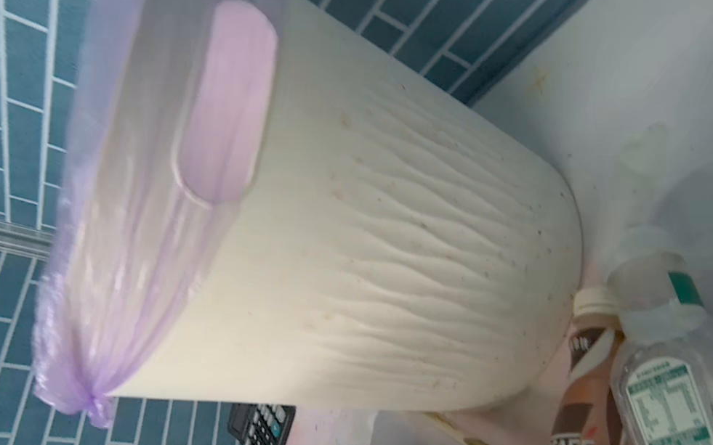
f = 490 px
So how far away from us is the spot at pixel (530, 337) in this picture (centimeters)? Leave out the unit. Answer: 32.5
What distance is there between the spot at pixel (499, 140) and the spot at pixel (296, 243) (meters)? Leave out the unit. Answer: 0.177
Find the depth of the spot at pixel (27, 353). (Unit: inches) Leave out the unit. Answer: 30.0
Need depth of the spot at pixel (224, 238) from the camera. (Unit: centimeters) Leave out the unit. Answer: 21.7
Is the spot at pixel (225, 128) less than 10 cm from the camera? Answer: No.
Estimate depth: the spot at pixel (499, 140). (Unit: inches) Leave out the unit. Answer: 13.4
